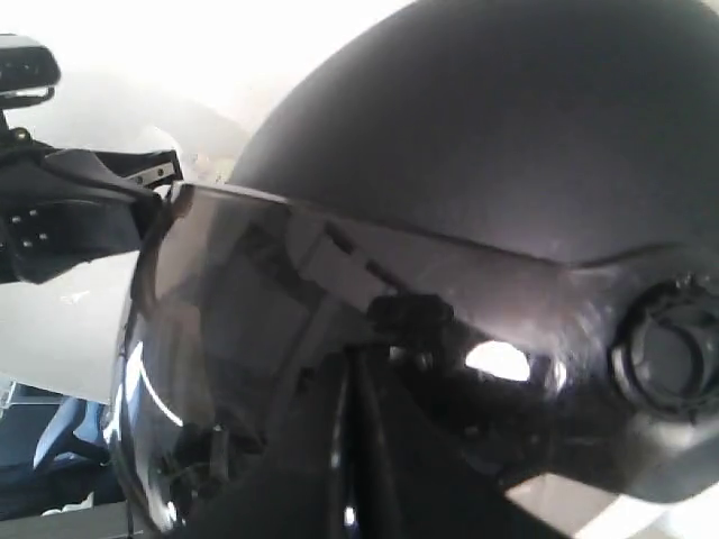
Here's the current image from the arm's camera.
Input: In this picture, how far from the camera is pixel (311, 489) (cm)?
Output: Somewhere near 7 cm.
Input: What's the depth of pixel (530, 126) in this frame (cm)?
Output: 14 cm, roughly.
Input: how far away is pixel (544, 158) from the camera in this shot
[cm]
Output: About 13 cm.
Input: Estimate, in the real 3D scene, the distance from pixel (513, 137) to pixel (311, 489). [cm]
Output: Straight line: 10 cm.
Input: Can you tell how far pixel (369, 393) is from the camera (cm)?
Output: Around 10 cm.
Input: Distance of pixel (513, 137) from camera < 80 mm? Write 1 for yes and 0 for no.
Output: 0
